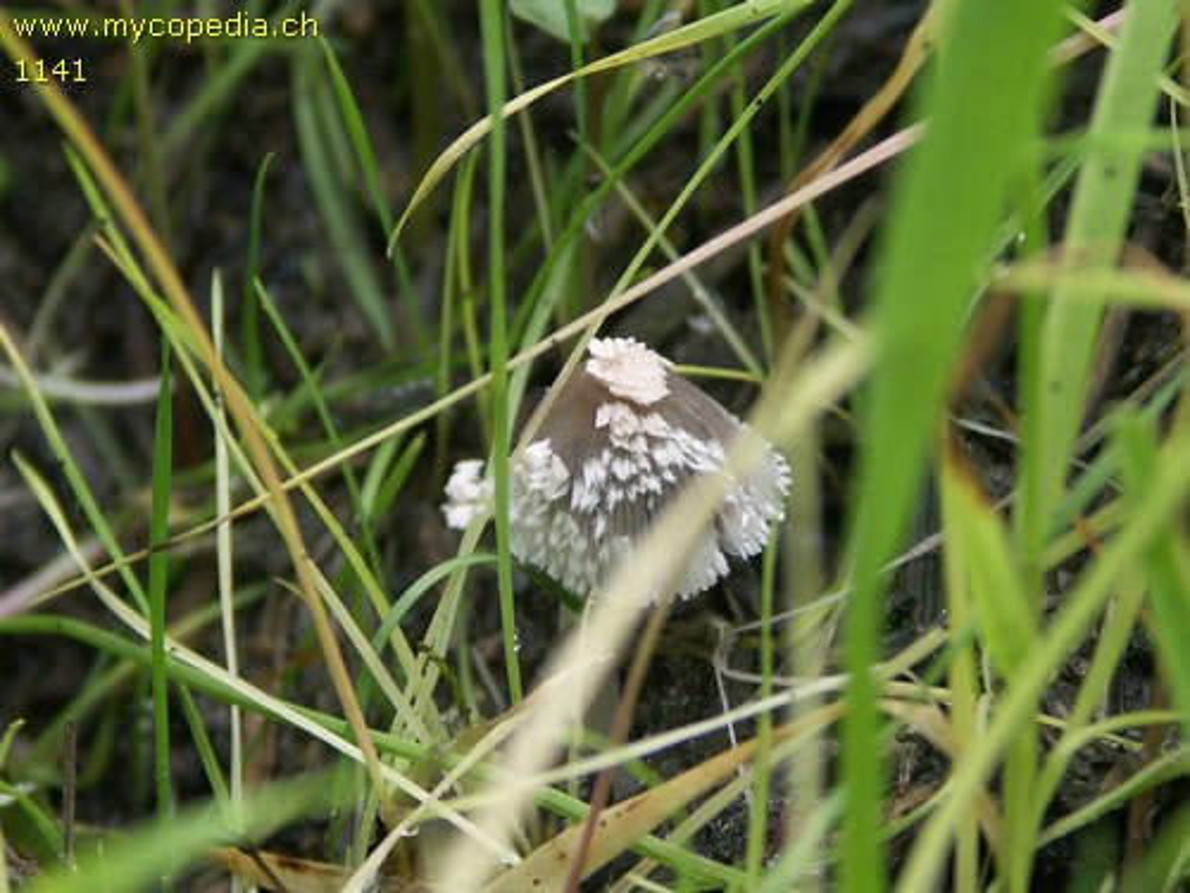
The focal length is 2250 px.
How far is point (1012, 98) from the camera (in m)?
0.111
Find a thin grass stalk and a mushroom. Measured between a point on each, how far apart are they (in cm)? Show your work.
Thin grass stalk: pixel (227, 579), depth ≈ 18.2 cm
Mushroom: pixel (631, 472), depth ≈ 16.4 cm
Offset across the image ≈ 3.4 cm
Depth offset = 18.2 - 16.4 = 1.8 cm
Straight-line distance = sqrt(offset across the image^2 + depth offset^2) = sqrt(3.4^2 + 1.8^2) = 3.8 cm
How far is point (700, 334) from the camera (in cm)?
21.7
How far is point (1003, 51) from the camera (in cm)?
11.0
